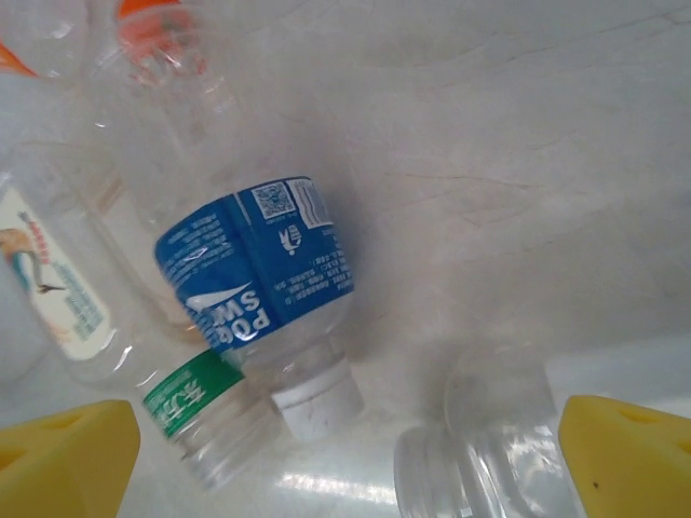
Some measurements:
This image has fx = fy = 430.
For the green-labelled bottle at 185,400 to be centred across the width of the image, it must move to the right.
Sliding the green-labelled bottle at 185,400 over to the blue-labelled bottle at 259,270 would move it in the image in this vertical direction: up.
In image coordinates, the blue-labelled bottle at 259,270 lies on the following side of the gripper: left.
